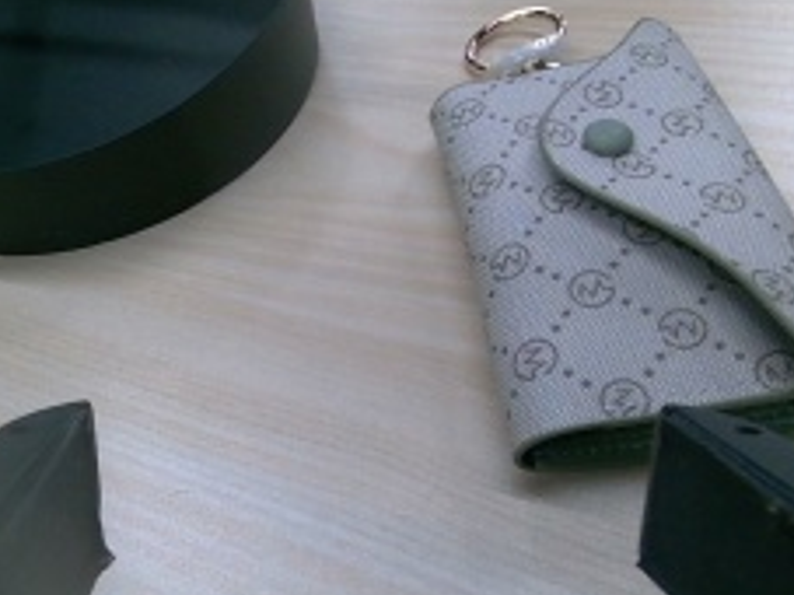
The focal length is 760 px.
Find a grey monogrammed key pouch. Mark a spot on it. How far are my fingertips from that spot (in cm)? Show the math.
Where the fingertips would meet: at (363, 442), depth ≈ 11.2 cm
Grey monogrammed key pouch: at (666, 302), depth ≈ 14.3 cm
Forward = object depth − fingertip depth = 14.3 − 11.2 = 3.1 cm
Right of the fingertips ≈ 6.0 cm
Down from the fingertips ≈ -2.5 cm
Distance = √(forward² + right² + down²) = √(3.1² + 6.0² + (-2.5)²) = 7.2 cm
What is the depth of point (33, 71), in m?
0.26
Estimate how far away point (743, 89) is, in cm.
20.0
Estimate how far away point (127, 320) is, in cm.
19.3
